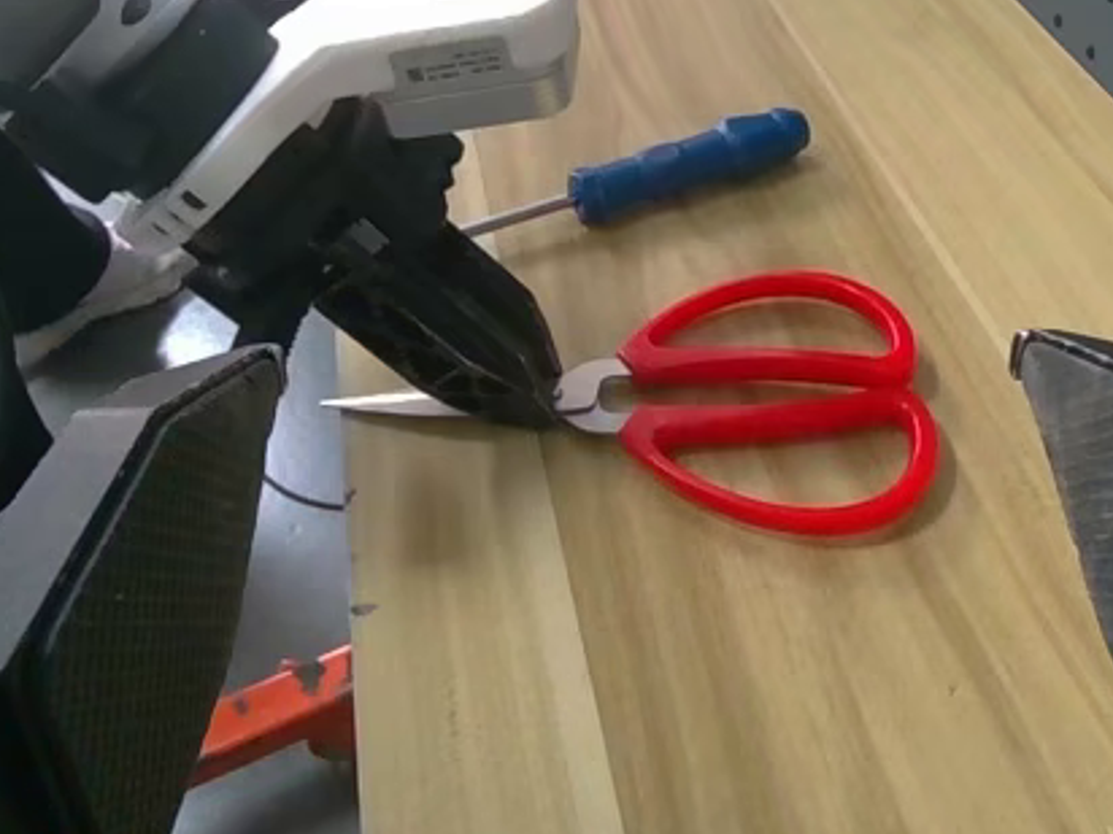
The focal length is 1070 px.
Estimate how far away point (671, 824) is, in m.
0.216
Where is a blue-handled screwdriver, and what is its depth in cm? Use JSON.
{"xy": [749, 144], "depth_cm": 34.6}
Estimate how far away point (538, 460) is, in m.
0.281
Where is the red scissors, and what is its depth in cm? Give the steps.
Position in the image: (876, 395)
Opposite edges: (628, 447), (911, 378)
Apparent size = √((911 - 628)² + (447 - 378)²) = 291 px
Real size ≈ 8.0 cm
Distance from the camera = focal length × real size / apparent size = 1070 × 8.0 / 291 = 29.4 cm
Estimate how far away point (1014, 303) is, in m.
0.311
